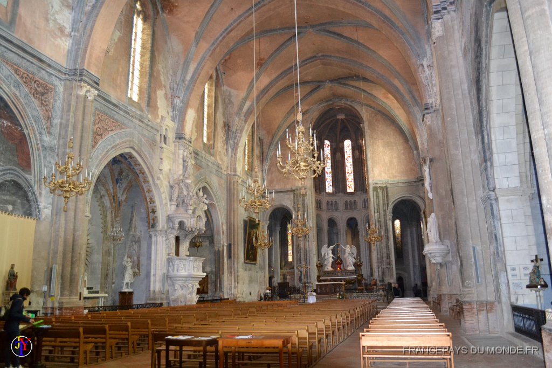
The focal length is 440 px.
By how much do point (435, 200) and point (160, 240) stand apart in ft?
34.7

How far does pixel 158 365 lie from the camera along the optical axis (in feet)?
18.2

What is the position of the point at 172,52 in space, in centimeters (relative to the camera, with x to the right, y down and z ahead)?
(-435, -554, 1861)

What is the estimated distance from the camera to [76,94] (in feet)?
41.9

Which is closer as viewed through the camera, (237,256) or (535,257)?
(535,257)

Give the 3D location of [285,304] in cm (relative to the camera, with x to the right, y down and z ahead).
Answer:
(36, 453, 1666)

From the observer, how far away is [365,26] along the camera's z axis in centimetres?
2088

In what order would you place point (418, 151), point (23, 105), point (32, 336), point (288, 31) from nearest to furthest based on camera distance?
point (32, 336) → point (23, 105) → point (288, 31) → point (418, 151)

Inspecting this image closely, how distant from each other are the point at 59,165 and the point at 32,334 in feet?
16.1

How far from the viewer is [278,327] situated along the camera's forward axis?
6234 millimetres

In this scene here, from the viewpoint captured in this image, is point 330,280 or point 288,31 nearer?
point 288,31

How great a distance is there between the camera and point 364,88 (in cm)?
2817

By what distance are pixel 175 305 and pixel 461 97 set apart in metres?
12.1

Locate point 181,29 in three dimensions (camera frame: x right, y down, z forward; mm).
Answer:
(-3925, -6397, 18344)

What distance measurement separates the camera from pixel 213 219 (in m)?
22.5

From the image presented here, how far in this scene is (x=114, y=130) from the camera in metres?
14.5

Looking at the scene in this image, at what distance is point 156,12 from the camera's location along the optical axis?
17.6 meters

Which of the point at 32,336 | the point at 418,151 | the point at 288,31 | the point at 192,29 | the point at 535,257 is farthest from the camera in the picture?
the point at 418,151

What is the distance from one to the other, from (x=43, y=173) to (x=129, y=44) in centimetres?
658

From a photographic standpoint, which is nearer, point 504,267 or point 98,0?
point 504,267

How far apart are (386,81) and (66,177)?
60.3 feet

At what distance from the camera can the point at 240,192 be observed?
80.4 feet

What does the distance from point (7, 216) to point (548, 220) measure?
1090 cm
